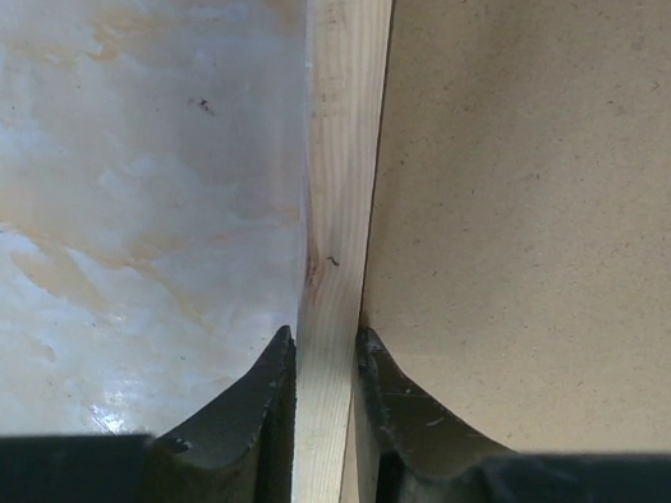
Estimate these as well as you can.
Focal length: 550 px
depth of the spot at pixel (531, 290)
(Unit: cm) Round it. Just the number.
Answer: 14
depth of the spot at pixel (561, 100)
(Unit: cm) Round it. Just the number.
Answer: 12
depth of the spot at pixel (563, 100)
(Unit: cm) Round it. Just the number.
Answer: 12
depth of the spot at pixel (262, 291)
(Unit: cm) Round it. Just the number.
Answer: 16
depth of the spot at pixel (467, 93)
(Unit: cm) Round it. Just the number.
Answer: 12
depth of the spot at pixel (400, 174)
(Unit: cm) Round it. Just the number.
Answer: 13
